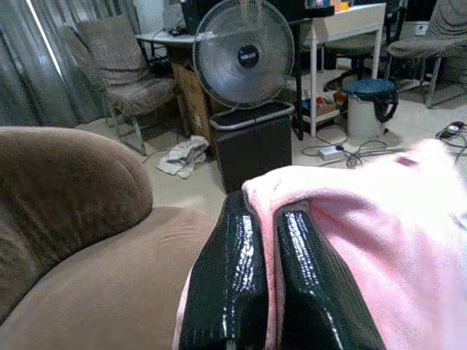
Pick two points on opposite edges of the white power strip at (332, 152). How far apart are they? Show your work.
Physical size ~ 12.2 cm
Edges: (320, 155), (342, 151)
Size in the image = sqrt((342 - 320)**2 + (155 - 151)**2) = 22 px
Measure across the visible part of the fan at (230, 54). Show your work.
Physical size ~ 44.7 cm
Edges: (193, 54), (293, 54)
Size in the image = 293 - 193 = 100 px
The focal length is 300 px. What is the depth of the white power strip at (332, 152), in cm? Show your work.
Distance = focal length * physical size / size in the image = 300 * 12.2 / 22 = 166.4 cm
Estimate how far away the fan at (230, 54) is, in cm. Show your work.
Distance = focal length * physical size / size in the image = 300 * 44.7 / 100 = 134.1 cm
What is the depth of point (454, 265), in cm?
9.6
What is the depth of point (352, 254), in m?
0.10
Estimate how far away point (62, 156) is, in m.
0.66
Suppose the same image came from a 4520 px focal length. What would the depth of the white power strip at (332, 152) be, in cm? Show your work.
Distance = focal length * physical size / size in the image = 4520 * 12.2 / 22 = 2506.5 cm
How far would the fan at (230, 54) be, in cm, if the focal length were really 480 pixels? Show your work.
Distance = focal length * physical size / size in the image = 480 * 44.7 / 100 = 214.6 cm
